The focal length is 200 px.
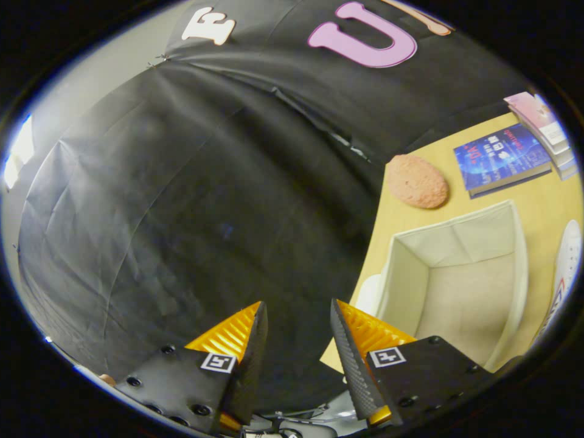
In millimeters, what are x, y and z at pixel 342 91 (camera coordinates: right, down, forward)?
(174, -528, 560)

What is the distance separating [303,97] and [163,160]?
0.554 m

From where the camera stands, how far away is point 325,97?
1.988ft

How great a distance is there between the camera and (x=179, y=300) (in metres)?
0.438

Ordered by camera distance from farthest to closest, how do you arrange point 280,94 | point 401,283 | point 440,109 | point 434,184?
point 280,94, point 440,109, point 434,184, point 401,283

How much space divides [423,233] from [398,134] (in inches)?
23.81

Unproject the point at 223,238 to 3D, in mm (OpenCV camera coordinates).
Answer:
(-185, 60, 514)

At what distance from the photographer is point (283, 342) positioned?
514 millimetres

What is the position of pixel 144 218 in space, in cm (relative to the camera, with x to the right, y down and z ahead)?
(-40.7, -0.6, 44.3)

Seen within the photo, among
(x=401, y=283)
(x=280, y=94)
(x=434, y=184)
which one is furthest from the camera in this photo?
(x=280, y=94)

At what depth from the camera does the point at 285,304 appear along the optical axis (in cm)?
54.2

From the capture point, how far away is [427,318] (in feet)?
0.815

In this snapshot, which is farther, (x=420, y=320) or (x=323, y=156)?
(x=323, y=156)

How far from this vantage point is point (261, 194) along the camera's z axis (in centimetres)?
56.5

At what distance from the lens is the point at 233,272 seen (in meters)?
0.510

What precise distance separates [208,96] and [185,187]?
41.4 cm

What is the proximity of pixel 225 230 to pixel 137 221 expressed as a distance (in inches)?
10.48

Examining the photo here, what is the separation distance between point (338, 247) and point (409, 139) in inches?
21.68

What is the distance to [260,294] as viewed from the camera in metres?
0.524

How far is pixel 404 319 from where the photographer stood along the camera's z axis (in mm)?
231

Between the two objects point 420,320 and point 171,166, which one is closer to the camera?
point 420,320

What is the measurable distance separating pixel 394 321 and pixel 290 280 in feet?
1.238

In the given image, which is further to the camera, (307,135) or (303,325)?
(307,135)
